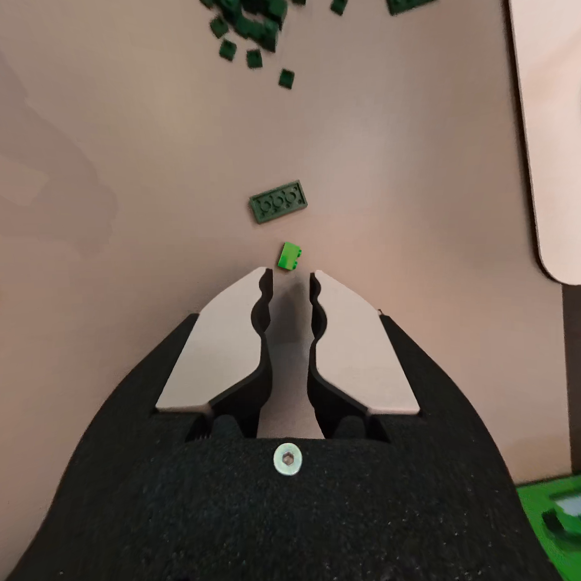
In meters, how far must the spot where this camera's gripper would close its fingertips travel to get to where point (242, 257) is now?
0.04

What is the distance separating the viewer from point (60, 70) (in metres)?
0.14

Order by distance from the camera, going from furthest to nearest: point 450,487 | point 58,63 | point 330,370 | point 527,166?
1. point 527,166
2. point 58,63
3. point 330,370
4. point 450,487

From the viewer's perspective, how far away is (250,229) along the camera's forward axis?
0.15 metres

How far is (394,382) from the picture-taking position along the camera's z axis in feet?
0.23

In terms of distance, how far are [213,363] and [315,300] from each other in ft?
0.15

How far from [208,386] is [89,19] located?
210 millimetres

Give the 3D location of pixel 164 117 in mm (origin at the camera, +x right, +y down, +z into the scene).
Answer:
(-74, -102, 144)

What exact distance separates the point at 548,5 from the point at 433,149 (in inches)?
4.17

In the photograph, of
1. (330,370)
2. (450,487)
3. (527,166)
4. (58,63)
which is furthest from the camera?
(527,166)

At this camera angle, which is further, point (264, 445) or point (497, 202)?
point (497, 202)

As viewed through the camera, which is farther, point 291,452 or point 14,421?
point 14,421

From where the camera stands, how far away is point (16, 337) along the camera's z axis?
0.491 feet

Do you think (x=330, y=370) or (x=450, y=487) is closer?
(x=450, y=487)

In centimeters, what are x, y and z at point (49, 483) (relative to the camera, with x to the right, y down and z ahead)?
(-15.8, 12.7, 16.0)

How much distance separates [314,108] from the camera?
0.15 m

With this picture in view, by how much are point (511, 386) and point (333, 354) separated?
0.621ft

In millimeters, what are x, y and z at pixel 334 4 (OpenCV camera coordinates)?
(25, -166, 141)

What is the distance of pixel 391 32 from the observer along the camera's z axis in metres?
0.15

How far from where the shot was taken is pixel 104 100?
0.461 ft

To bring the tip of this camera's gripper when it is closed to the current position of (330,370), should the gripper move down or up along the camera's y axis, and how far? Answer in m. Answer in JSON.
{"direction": "down", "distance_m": 0.033}

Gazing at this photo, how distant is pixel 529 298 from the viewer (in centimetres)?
17.4

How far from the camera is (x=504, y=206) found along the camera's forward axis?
166mm

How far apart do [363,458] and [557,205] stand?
22.0 cm

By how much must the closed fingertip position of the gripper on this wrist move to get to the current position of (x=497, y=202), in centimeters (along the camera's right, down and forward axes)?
(14.0, -5.0, 2.2)

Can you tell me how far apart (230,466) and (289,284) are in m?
0.12

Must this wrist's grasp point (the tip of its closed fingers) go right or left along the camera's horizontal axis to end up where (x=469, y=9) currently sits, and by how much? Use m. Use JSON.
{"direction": "right", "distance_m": 0.110}
